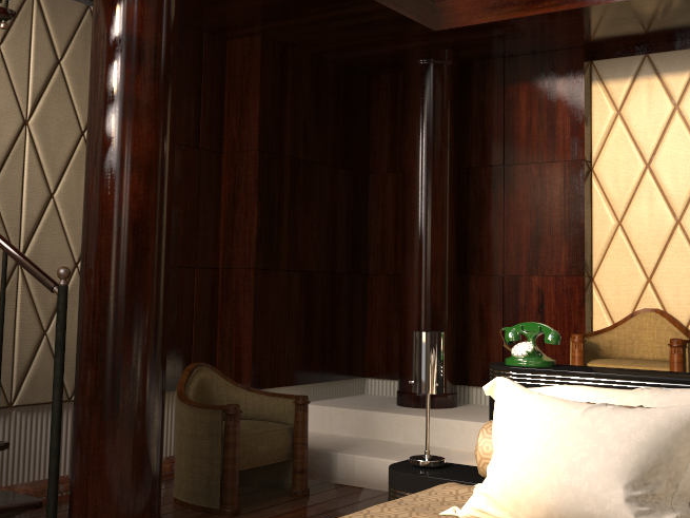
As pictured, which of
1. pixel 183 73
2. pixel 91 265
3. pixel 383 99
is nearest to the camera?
pixel 91 265

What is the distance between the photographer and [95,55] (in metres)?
3.24

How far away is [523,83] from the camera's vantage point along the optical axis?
5107 millimetres

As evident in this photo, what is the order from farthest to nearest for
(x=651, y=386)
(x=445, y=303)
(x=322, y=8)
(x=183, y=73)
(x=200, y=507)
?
(x=445, y=303) → (x=183, y=73) → (x=322, y=8) → (x=200, y=507) → (x=651, y=386)

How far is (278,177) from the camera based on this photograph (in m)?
4.91

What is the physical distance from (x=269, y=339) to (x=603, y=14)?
230cm

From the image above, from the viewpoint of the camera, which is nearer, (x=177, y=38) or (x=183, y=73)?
(x=177, y=38)

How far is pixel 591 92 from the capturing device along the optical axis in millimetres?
4983

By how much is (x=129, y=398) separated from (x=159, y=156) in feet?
2.71

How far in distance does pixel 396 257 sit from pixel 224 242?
3.71ft

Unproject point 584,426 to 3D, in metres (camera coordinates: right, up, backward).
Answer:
(0.50, -0.35, -1.96)

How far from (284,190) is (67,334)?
4.66 feet

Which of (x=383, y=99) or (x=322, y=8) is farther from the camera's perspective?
(x=383, y=99)

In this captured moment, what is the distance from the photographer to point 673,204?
15.5 feet

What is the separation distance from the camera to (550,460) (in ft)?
6.39

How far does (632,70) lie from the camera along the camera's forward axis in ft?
15.9

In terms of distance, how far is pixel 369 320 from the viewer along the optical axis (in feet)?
18.4

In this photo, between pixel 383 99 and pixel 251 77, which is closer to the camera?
pixel 251 77

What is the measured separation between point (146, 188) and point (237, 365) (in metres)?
1.77

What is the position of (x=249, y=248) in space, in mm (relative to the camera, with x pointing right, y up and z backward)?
(-490, 55, -4780)

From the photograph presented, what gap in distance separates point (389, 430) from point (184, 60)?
6.98 ft

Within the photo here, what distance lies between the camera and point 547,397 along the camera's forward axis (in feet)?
6.82

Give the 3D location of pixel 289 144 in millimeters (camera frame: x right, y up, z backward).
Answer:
(-300, 618, -4996)
